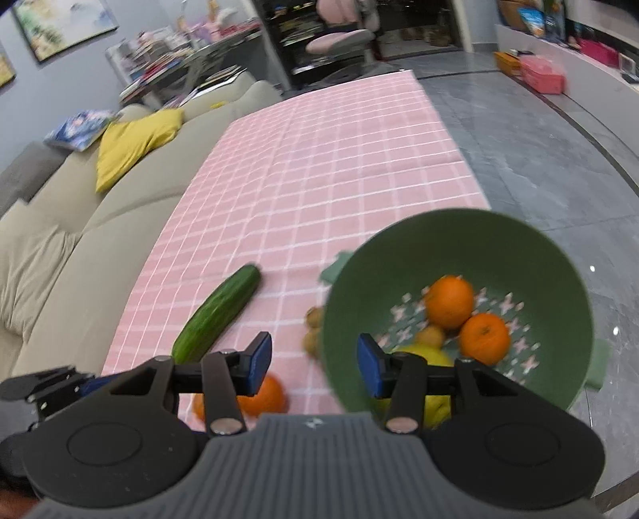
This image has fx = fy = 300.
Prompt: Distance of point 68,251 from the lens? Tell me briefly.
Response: Point 68,251 appears at a camera distance of 76.5 centimeters.

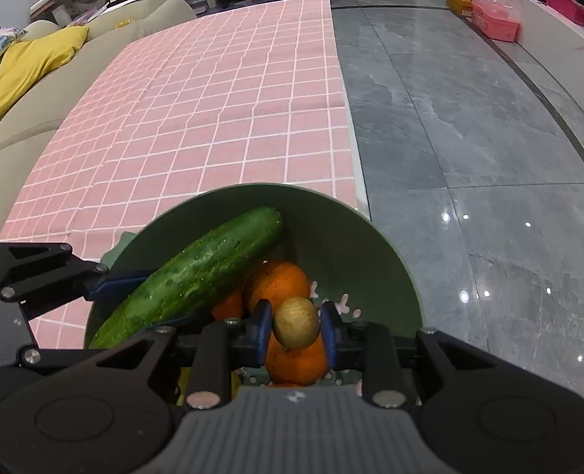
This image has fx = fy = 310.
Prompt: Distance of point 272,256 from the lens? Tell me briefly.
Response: Point 272,256 appears at a camera distance of 22.2 centimeters.

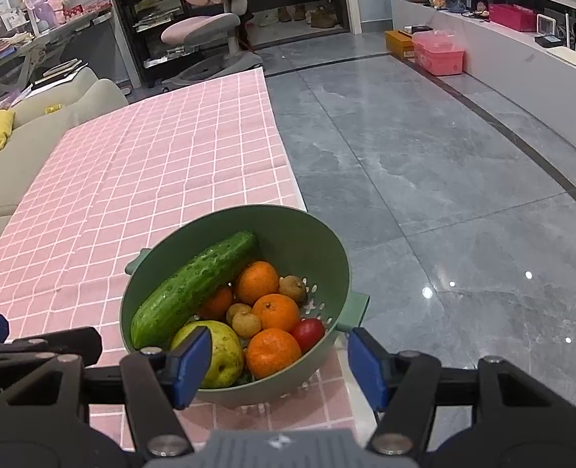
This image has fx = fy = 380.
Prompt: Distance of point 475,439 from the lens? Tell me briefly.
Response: Point 475,439 appears at a camera distance of 5.3 centimeters.

